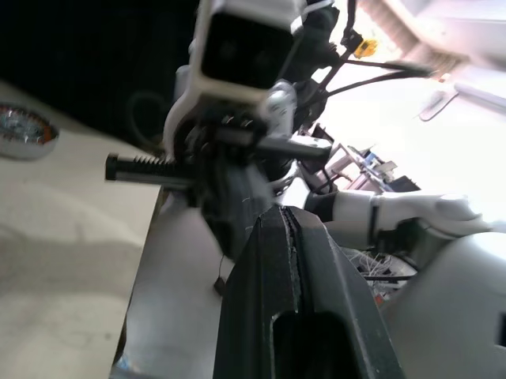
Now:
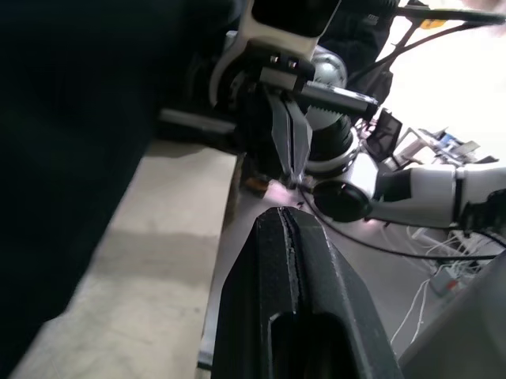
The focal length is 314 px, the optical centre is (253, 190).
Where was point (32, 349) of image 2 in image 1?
out of view
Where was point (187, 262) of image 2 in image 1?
[103, 277]
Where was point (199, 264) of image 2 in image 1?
[117, 279]
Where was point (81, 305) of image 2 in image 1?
out of view
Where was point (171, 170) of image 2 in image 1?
[95, 168]
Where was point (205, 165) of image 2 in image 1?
hidden
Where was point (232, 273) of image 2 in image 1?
on the gripper
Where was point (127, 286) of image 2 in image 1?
[22, 308]
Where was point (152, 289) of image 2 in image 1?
[56, 311]
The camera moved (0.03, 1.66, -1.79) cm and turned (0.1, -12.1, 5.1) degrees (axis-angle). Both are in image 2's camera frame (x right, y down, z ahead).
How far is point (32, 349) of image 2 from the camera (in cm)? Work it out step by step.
In image 1: out of view, so can't triangulate
Depth by eye ≈ 21.3 cm
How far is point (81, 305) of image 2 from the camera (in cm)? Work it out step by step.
In image 1: out of view, so can't triangulate
Depth by eye ≈ 25.3 cm
